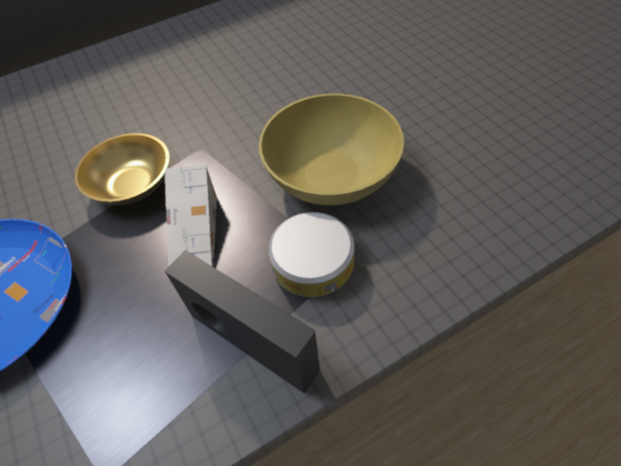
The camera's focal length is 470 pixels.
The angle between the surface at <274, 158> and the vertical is 34 degrees.
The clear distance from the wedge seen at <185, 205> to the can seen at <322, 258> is 6.3 cm.
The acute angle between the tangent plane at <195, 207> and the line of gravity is 65 degrees.
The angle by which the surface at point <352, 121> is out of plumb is 33 degrees.
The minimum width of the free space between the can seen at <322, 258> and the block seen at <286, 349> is 4.8 cm.
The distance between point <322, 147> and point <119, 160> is 25.3 cm.
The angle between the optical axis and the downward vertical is 36 degrees.
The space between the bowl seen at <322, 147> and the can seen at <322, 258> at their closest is 1.1 cm.
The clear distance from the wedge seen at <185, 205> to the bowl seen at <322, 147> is 5.9 cm.
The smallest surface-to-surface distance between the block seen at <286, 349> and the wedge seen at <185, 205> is 2.0 cm.
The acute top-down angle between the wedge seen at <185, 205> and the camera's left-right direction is 86 degrees.
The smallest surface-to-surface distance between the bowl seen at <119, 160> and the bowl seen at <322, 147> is 11.1 cm.
